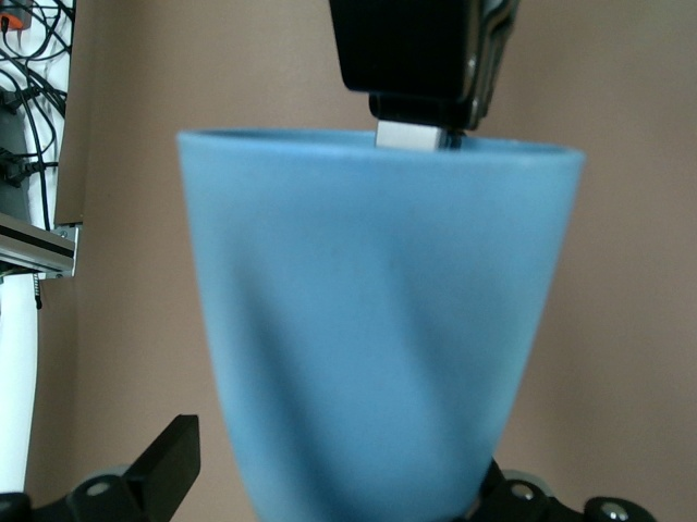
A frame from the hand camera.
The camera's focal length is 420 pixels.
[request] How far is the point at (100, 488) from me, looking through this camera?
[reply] roughly 10.2 cm
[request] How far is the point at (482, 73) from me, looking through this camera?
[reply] roughly 16.0 cm
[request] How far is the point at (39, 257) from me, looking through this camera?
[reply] roughly 51.0 cm
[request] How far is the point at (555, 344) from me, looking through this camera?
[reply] roughly 48.9 cm
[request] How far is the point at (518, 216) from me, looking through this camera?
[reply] roughly 11.2 cm
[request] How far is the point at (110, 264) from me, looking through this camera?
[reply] roughly 56.6 cm
